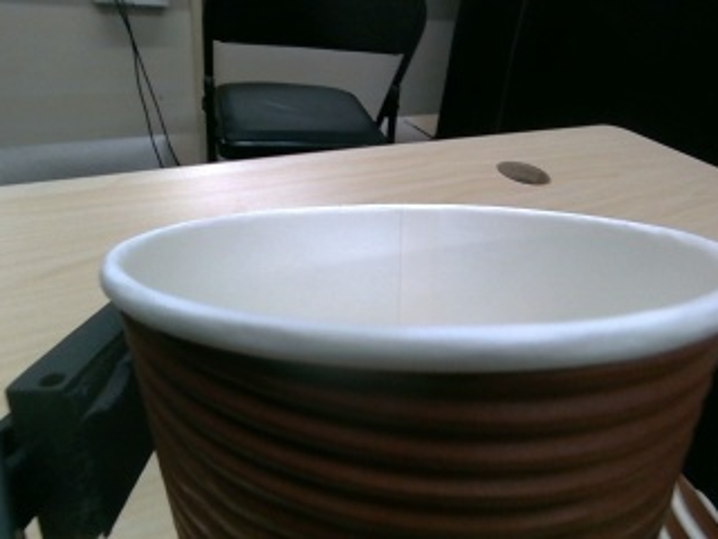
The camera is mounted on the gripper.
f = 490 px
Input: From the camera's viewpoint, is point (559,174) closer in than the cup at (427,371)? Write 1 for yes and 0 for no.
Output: 0
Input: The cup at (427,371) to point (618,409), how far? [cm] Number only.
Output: 2.0
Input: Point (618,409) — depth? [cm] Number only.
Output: 4.7
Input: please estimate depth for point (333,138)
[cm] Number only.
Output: 111.8
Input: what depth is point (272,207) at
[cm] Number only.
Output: 34.5
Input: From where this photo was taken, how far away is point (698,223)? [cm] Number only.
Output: 41.9
